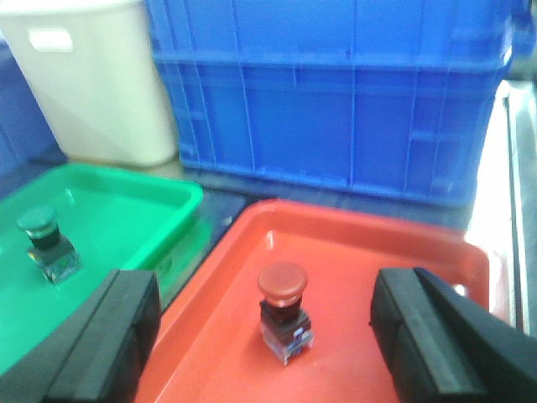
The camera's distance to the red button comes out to 12.4 in.
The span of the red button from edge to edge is 1.4 in.
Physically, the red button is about 3.1 in in length.
